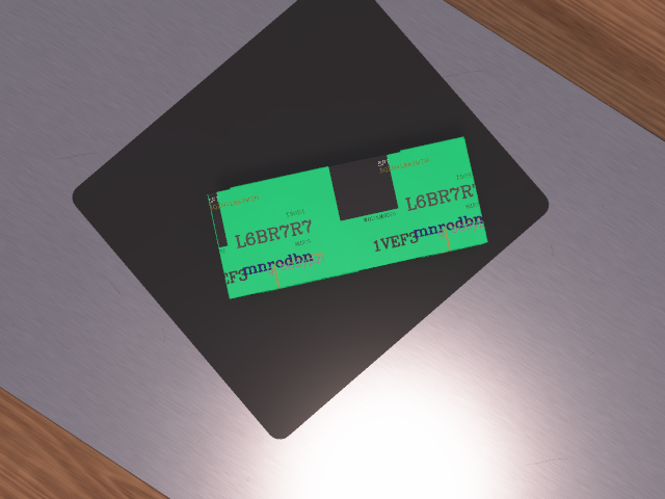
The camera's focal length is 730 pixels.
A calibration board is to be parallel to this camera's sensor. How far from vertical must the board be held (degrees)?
85 degrees

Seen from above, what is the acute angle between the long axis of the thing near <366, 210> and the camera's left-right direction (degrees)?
12 degrees

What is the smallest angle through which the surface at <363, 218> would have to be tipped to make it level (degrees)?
0 degrees

